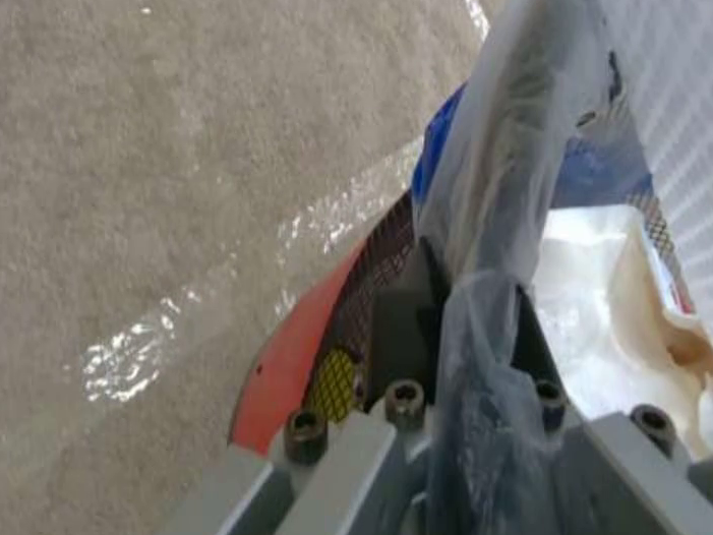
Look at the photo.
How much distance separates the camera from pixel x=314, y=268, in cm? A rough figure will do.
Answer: 53 centimeters from the camera.
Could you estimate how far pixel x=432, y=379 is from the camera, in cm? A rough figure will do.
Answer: Roughly 10 centimeters.
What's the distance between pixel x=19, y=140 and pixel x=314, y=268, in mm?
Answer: Best guess: 261 millimeters.
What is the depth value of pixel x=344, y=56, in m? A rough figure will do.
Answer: Pixel x=344, y=56 sits about 0.64 meters away.
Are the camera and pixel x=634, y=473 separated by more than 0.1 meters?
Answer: nope
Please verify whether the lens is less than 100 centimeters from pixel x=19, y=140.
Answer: yep
